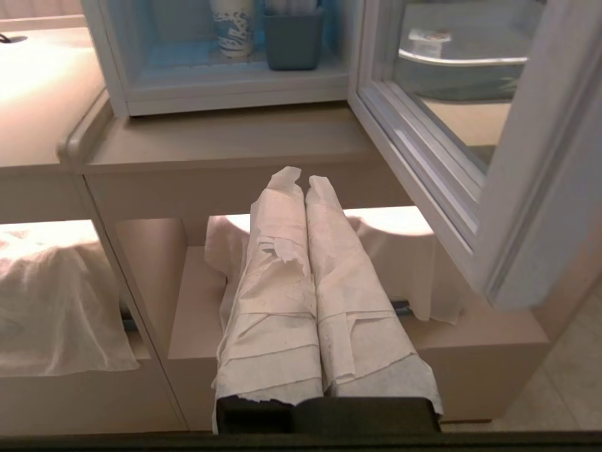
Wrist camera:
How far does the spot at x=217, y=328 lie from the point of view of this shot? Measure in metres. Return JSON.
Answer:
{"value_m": 0.899}
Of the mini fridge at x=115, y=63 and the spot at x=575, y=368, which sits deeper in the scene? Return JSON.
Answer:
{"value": "spot at x=575, y=368"}
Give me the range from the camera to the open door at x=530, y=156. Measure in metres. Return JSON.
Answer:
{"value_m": 0.246}
